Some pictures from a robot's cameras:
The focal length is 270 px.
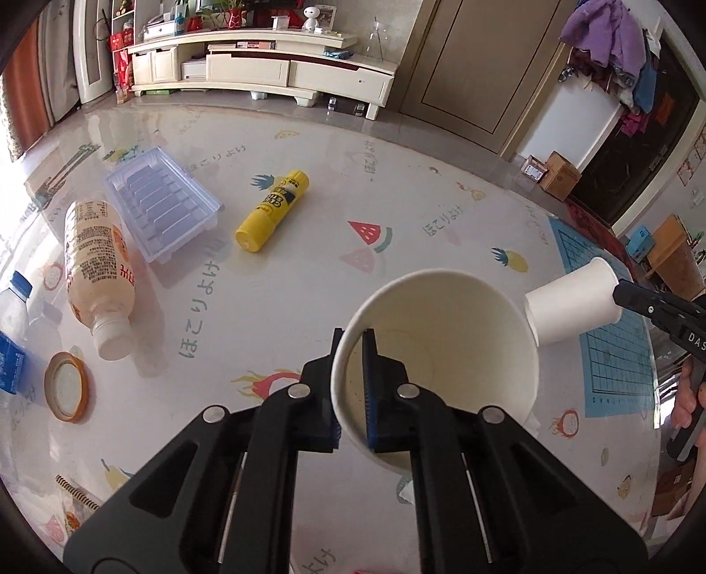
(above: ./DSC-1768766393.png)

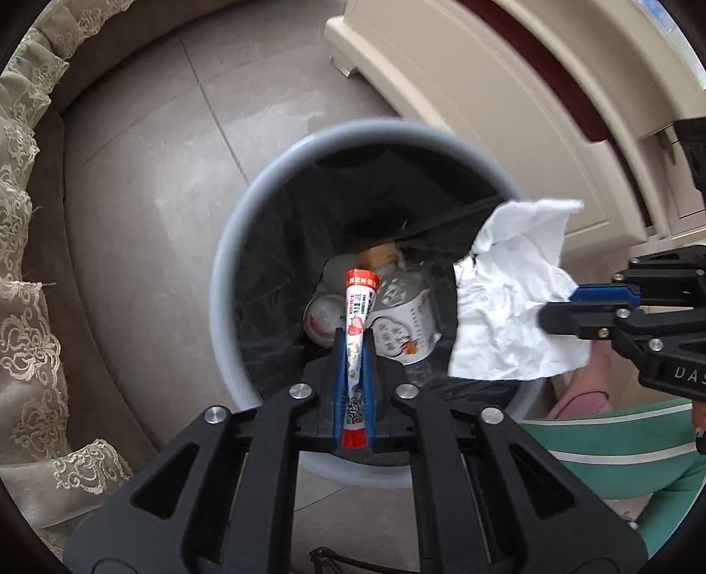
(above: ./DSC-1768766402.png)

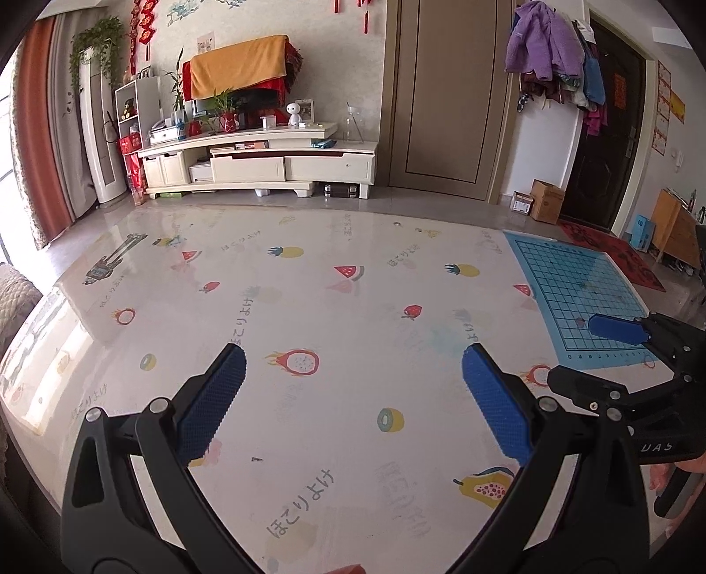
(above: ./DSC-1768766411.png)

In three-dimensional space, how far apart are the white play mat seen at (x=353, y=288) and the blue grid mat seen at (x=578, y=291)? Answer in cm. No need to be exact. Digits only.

41

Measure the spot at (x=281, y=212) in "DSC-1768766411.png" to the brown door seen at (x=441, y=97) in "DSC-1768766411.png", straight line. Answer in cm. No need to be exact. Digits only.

156

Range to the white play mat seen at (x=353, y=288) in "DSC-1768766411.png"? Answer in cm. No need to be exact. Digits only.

37

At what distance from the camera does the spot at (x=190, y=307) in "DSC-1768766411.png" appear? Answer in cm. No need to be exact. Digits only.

32

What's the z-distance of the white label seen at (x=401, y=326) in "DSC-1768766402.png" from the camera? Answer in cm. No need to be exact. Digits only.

23

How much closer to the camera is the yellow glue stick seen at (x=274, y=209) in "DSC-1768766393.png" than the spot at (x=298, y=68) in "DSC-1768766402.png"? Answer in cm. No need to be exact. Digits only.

20

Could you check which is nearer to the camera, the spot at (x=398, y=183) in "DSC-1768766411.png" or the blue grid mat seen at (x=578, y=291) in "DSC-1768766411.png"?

blue grid mat seen at (x=578, y=291) in "DSC-1768766411.png"

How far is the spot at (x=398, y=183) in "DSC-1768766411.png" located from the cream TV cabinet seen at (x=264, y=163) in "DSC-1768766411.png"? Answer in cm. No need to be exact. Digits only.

94

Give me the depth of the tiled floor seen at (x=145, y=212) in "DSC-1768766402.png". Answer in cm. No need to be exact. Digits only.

33

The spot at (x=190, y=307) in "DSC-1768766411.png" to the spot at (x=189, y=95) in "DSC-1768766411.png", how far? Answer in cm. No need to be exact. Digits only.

193

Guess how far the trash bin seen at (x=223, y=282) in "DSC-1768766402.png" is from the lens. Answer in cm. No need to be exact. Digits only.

12

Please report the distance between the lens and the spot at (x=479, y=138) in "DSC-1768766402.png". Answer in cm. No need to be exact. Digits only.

31

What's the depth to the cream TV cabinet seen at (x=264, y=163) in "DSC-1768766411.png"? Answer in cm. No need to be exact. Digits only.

158

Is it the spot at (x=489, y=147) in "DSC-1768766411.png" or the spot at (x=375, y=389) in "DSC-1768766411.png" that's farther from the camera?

spot at (x=489, y=147) in "DSC-1768766411.png"

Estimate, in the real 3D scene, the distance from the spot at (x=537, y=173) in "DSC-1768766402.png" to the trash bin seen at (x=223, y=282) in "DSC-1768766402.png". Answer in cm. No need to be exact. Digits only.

35

